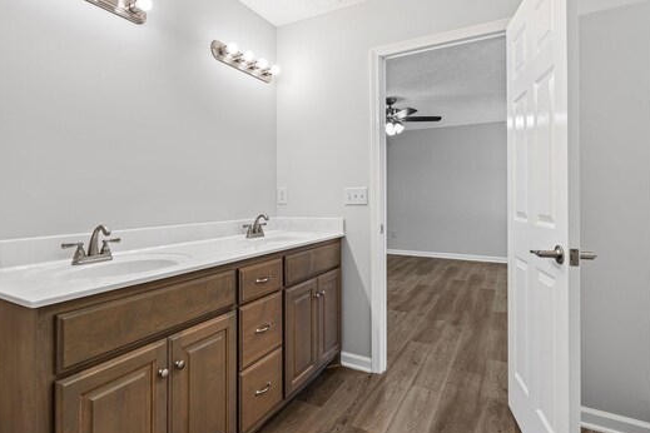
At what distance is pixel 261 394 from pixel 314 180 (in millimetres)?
1361

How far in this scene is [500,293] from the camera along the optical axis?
408 centimetres

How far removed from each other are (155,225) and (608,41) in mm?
2310

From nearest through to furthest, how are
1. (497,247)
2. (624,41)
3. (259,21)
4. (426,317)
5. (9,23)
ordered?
(9,23), (624,41), (259,21), (426,317), (497,247)

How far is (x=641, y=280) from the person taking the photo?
1707 millimetres

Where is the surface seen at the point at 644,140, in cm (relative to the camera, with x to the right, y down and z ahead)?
(142, -34, 166)

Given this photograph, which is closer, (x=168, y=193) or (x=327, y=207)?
(x=168, y=193)

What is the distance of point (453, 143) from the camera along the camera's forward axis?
6.08 meters

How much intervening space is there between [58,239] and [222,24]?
153cm

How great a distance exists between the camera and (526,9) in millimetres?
1581

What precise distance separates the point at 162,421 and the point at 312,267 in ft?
3.47

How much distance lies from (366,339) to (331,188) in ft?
3.30

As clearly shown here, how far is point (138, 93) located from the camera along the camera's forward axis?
1635mm

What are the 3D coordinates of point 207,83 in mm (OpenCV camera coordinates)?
(-689, -779, 2018)

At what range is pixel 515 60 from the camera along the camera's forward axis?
69.2 inches

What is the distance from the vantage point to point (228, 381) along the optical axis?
4.77ft

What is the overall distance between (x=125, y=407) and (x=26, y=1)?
1458 millimetres

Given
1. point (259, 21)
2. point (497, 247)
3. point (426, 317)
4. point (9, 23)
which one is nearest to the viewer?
point (9, 23)

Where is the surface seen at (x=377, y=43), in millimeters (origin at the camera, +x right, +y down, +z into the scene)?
(329, -1103, 2240)

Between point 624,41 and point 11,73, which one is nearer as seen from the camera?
point 11,73

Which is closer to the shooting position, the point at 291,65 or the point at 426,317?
the point at 291,65

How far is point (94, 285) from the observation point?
0.97 meters

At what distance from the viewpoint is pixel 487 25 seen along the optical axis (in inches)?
76.3
